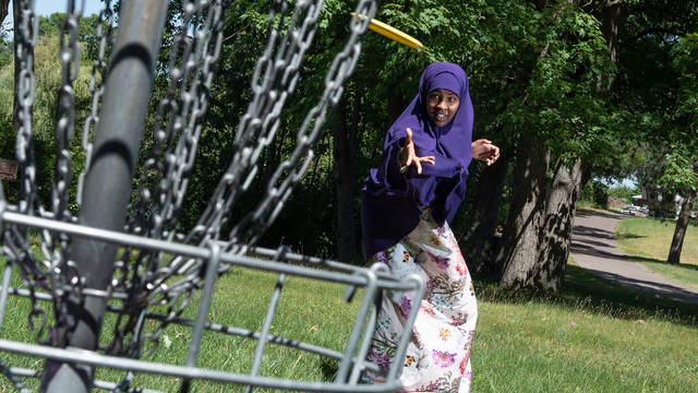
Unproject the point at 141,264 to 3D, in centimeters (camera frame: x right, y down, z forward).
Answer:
(-36, 12, 127)

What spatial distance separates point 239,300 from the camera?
671cm

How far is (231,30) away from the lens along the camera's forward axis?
64.1 feet

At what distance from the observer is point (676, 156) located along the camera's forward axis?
38.3 ft

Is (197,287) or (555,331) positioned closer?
(197,287)

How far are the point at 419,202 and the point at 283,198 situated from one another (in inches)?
111

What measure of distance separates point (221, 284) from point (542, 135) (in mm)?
6147

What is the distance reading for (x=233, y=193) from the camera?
1.21 metres

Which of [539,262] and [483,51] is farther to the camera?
[539,262]

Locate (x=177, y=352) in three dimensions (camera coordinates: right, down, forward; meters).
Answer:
(-0.95, 0.86, 4.04)

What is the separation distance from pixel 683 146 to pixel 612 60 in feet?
6.13

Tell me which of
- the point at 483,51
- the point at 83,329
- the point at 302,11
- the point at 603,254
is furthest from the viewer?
the point at 603,254

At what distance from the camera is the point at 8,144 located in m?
16.1

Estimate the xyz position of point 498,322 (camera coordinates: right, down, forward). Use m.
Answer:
(1.71, 1.44, 8.35)

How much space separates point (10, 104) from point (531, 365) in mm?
37726

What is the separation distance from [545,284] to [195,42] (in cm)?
1309

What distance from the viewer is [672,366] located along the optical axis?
7.05 metres

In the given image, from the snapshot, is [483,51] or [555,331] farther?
[483,51]

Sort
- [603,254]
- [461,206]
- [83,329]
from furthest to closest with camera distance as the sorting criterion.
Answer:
[603,254] > [461,206] > [83,329]

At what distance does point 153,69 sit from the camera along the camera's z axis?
114 centimetres

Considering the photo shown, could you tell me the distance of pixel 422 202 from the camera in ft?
13.2

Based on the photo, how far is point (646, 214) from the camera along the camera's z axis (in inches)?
3088

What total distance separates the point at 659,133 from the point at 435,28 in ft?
15.6
